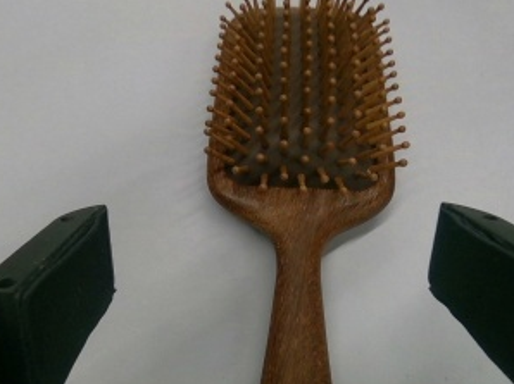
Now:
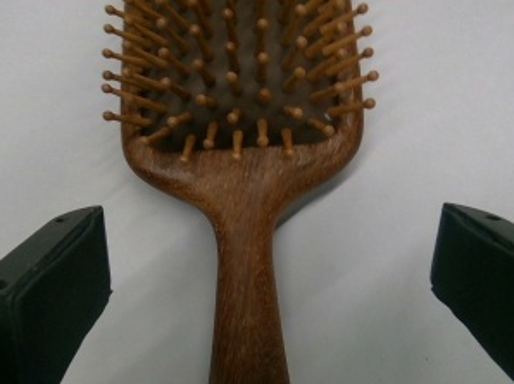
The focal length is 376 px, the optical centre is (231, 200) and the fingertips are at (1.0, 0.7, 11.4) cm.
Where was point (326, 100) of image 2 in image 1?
[368, 160]
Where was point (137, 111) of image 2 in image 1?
[225, 152]
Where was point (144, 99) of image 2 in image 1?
[232, 143]
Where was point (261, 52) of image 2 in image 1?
[330, 117]
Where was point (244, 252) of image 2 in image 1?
[300, 265]
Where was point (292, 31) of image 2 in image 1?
[347, 109]
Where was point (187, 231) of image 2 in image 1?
[247, 252]
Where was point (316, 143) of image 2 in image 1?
[359, 191]
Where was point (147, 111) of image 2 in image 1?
[233, 152]
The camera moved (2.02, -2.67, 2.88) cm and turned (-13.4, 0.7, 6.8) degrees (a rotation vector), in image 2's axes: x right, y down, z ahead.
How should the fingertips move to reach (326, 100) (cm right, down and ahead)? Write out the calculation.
In image 1: (368, 160)
Lens distortion: small
Without the rotation = (368, 160) rotated by (13.4, -0.7, -6.8) degrees = (359, 51)
Disparity in y = 51 - 100 = -49 px
Pixels from centre = 51 - 200 = -149 px
Depth = (focal length · move down - pixels from centre · move ahead) / disparity = (376 · (-2.67) - (-149) · 2.88) / (-49) = (-1003.92 - (-429.12)) / (-49) = -574.8 / (-49) = 11.7 cm
Right of the camera = (x - centre x) · depth / focal length = (326 - 231) · 11.7 / 376 = 3.0 cm
Down from the camera = (y - centre y) · depth / focal length = (100 - 200) · 11.7 / 376 = -3.1 cm
Offset = (right, down, depth) - fingertips = (3.0, -3.1, 11.7) - (1.0, 0.7, 11.4) = (2.0, -3.8, 0.3) cm
Would the fingertips close on that exact spot? no
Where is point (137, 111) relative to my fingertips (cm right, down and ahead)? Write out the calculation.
In image 1: (225, 152)
Lens distortion: small
Without the rotation = (225, 152) rotated by (13.4, -0.7, -6.8) degrees = (208, 60)
Disparity in x = 208 - 137 = 71 px
Pixels from centre = 208 - 231 = -23 px
Depth = (focal length · move right - pixels from centre · move ahead) / disparity = (376 · 2.02 - (-23) · 2.88) / 71 = (759.52 - (-66.24)) / 71 = 825.76 / 71 = 11.6 cm
Right of the camera = (x - centre x) · depth / focal length = (137 - 231) · 11.6 / 376 = -2.9 cm
Down from the camera = (y - centre y) · depth / focal length = (111 - 200) · 11.6 / 376 = -2.7 cm
Offset = (right, down, depth) - fingertips = (-2.9, -2.7, 11.6) - (1.0, 0.7, 11.4) = (-3.9, -3.4, 0.2) cm
Would the fingertips close on that exact spot? no
